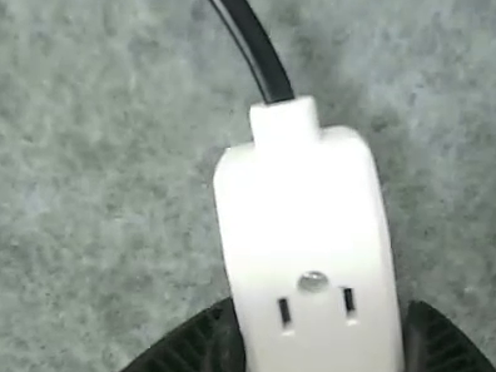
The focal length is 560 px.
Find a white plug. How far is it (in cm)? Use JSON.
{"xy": [303, 224], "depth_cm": 9.9}
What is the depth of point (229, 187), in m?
0.10
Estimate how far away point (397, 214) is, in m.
0.12
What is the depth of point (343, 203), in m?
0.10
